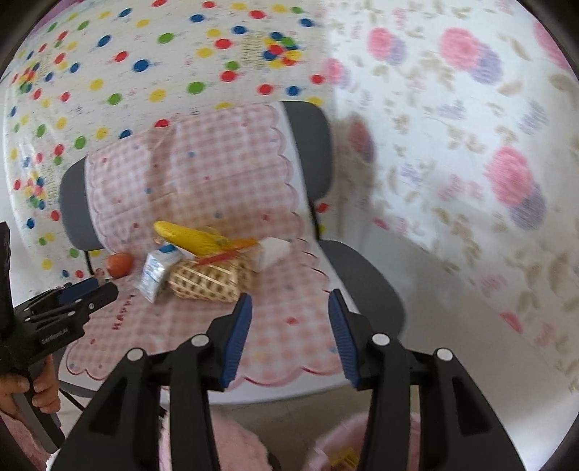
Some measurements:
**What's the camera's distance to the spot at pixel <440, 139>?**
36.8 centimetres

**Estimate how far from the lens the spot at pixel <322, 76> is.**
61.5 centimetres

**From where this photo was taken, how far away is the spot at pixel <425, 225>?**
49.2 centimetres

**How far apart are the spot at pixel <440, 139> and the spot at pixel <280, 62> in real space, point to point?**
54.5 centimetres

**I'm wondering how far the spot at pixel <322, 76> is from the spot at pixel <356, 167>.**
35.7 centimetres

**How far back from the lens is the spot at pixel <235, 131>?**
46.8 centimetres

